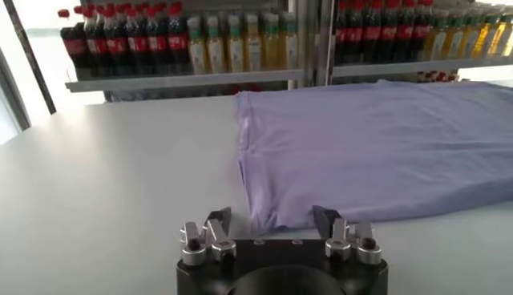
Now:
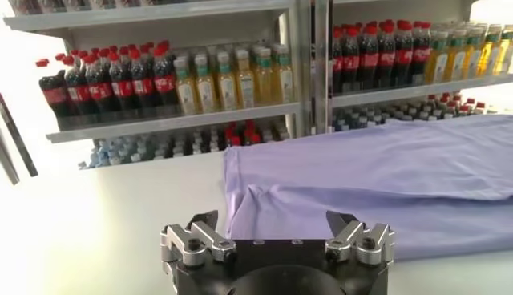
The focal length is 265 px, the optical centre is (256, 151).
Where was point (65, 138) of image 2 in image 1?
[83, 88]
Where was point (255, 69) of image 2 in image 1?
[263, 34]
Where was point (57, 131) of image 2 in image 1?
[75, 80]
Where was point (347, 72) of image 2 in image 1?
[349, 44]
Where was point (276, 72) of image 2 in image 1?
[282, 39]
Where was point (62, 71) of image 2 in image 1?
[81, 24]
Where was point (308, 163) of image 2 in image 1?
[304, 105]
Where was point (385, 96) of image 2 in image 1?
[383, 70]
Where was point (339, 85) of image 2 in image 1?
[341, 56]
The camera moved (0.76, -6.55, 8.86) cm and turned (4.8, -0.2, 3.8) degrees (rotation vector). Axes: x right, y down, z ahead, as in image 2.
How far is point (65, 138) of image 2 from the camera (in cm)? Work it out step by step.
Match in image 1: (83, 88)
Lens distortion: small
Without the rotation = (83, 88) rotated by (-4.8, 0.2, -3.8) degrees = (84, 122)
Parallax in x = 84 - 65 = 19 px
Pixels from centre = 84 - 256 = -172 px
Depth = (focal length * move right - pixels from centre * move ahead) / parallax = (265 * 0.76 - (-172) * 8.86) / 19 = (201.4 - (-1523.92)) / 19 = 1725.32 / 19 = 90.8 cm
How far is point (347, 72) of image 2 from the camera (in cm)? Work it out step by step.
Match in image 1: (349, 44)
Lens distortion: small
Without the rotation = (349, 44) rotated by (-4.8, 0.2, -3.8) degrees = (341, 63)
Parallax in y = 63 - 72 = -9 px, too small to triangulate
Depth: about 99.2 cm
